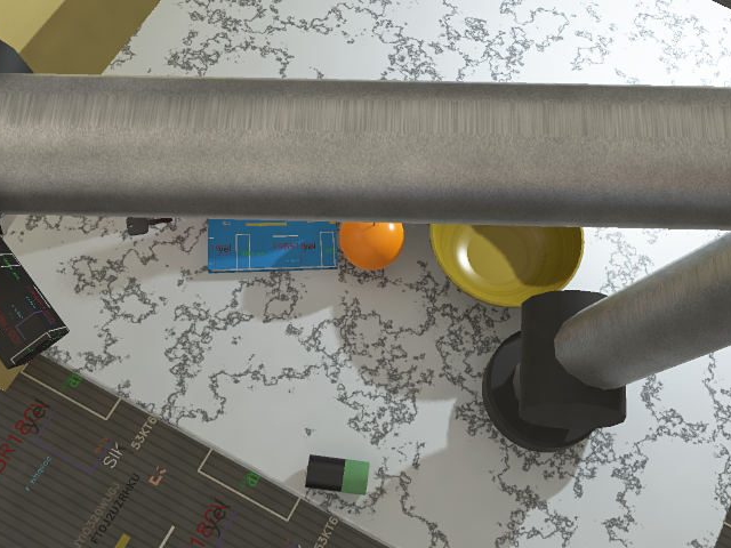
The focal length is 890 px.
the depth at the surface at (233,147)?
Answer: 45.6 cm
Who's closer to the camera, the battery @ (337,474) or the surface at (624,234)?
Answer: The battery @ (337,474)
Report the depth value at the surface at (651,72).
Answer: 113.3 cm
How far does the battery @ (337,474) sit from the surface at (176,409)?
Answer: 18.4 cm
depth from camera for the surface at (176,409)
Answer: 93.4 cm
